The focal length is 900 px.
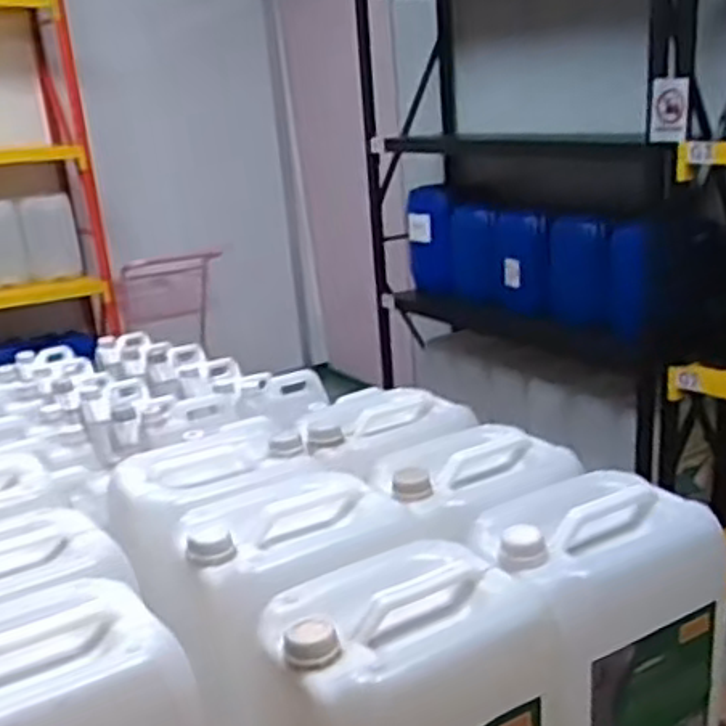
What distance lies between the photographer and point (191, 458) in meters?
1.377

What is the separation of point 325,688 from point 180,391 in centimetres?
160.6

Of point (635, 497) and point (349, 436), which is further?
point (349, 436)

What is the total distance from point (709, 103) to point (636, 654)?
2006mm

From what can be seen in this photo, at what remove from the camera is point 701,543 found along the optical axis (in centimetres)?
102.1

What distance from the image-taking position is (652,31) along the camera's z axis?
8.058 ft

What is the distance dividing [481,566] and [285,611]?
0.730 ft

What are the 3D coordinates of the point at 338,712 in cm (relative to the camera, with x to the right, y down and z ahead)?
(-2.2, 31.1, 78.1)

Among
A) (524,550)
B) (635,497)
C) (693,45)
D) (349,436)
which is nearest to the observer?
(524,550)

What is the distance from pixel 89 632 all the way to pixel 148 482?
383mm

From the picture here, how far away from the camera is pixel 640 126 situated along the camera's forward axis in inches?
100.94

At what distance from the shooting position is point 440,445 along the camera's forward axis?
4.248 feet

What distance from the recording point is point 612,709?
98.2cm

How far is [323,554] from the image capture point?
1131mm

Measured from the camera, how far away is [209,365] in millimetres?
2441

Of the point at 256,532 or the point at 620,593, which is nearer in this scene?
the point at 620,593

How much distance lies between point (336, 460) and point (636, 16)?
5.952 feet

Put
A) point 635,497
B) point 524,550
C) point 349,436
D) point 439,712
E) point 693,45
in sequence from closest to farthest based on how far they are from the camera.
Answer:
point 439,712 < point 524,550 < point 635,497 < point 349,436 < point 693,45

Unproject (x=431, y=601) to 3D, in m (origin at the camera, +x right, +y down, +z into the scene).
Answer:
(0.074, 0.259, 0.954)

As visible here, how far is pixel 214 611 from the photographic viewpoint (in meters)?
1.035

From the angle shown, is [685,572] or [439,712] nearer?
[439,712]

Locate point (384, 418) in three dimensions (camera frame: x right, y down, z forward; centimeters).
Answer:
(3.8, 9.3, 148.3)

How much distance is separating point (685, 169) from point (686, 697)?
1.836 metres
